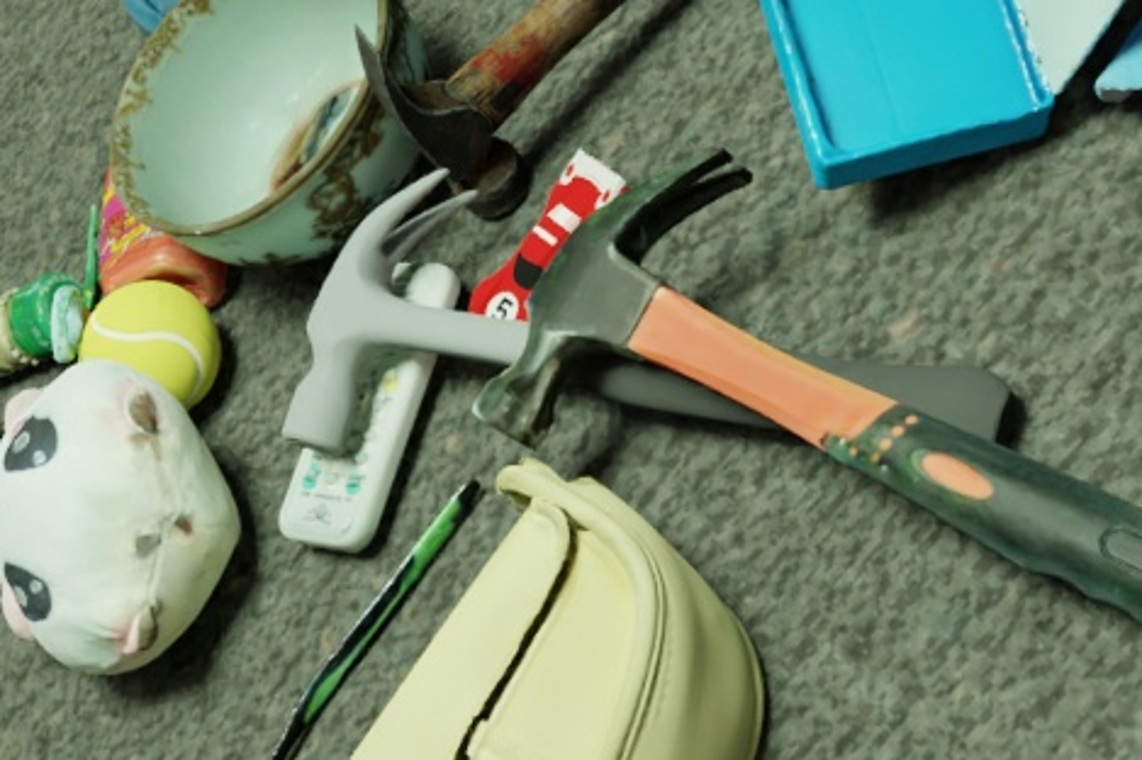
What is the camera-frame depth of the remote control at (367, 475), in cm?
97.3
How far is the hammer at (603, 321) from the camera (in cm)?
87.1
